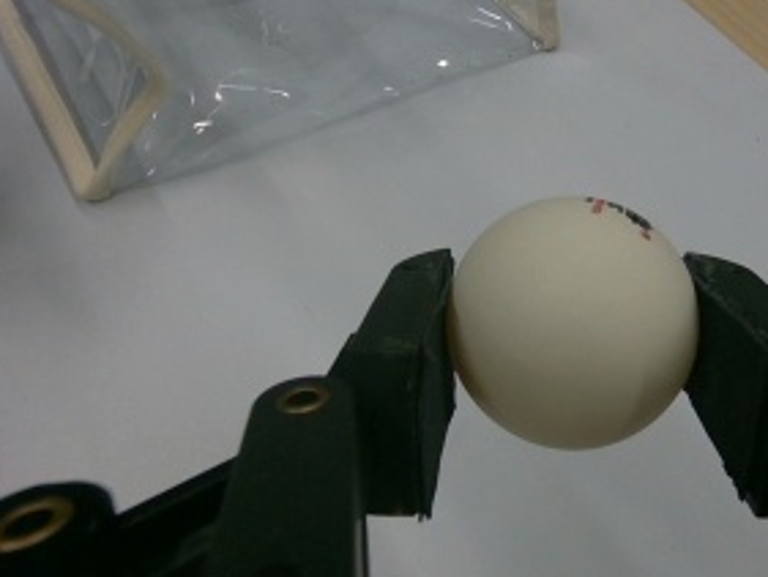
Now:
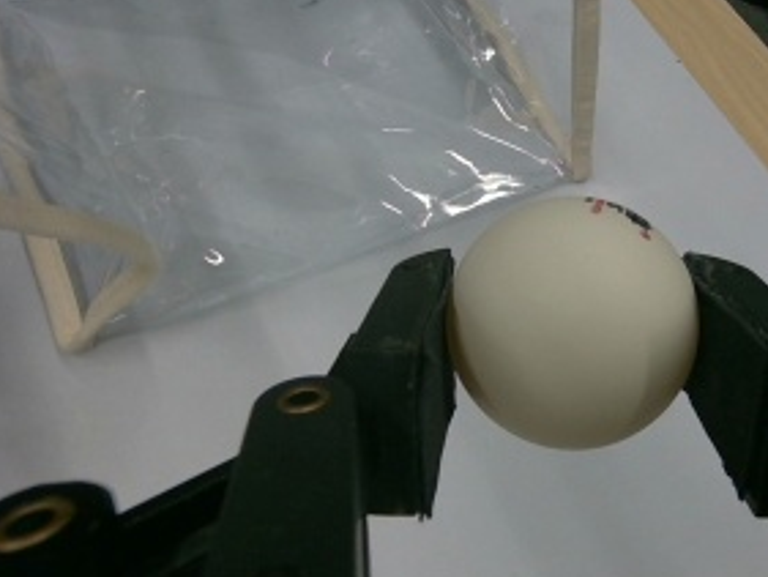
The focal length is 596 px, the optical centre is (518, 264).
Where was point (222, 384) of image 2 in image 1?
[234, 220]
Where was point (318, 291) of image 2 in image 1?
[316, 144]
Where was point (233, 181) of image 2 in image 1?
[228, 65]
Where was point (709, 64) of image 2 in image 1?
out of view
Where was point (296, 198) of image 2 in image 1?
[288, 74]
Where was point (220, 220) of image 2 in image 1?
[218, 95]
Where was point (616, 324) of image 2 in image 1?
moved
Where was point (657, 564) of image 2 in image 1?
hidden
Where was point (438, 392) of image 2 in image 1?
on the gripper
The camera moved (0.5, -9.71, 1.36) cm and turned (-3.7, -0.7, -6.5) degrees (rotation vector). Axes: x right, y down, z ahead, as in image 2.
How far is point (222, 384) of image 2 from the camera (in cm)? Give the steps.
Match in image 1: (234, 220)
Lens distortion: small
Without the rotation = (234, 220) rotated by (3.7, 0.7, 6.5) degrees = (249, 150)
Disparity in y = 150 - 384 = -234 px
Pixels from centre = 150 - 264 = -114 px
Depth = (focal length * move down - pixels from centre * move ahead) / disparity = (596 * (-9.71) - (-114) * 1.36) / (-234) = (-5787.16 - (-155.04)) / (-234) = -5632.12 / (-234) = 24.1 cm
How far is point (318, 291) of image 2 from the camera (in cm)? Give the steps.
Match in image 1: (316, 144)
Lens distortion: small
Without the rotation = (316, 144) rotated by (3.7, 0.7, 6.5) degrees = (338, 82)
Disparity in y = 82 - 291 = -209 px
Pixels from centre = 82 - 264 = -182 px
Depth = (focal length * move down - pixels from centre * move ahead) / disparity = (596 * (-9.71) - (-182) * 1.36) / (-209) = (-5787.16 - (-247.52)) / (-209) = -5539.64 / (-209) = 26.5 cm
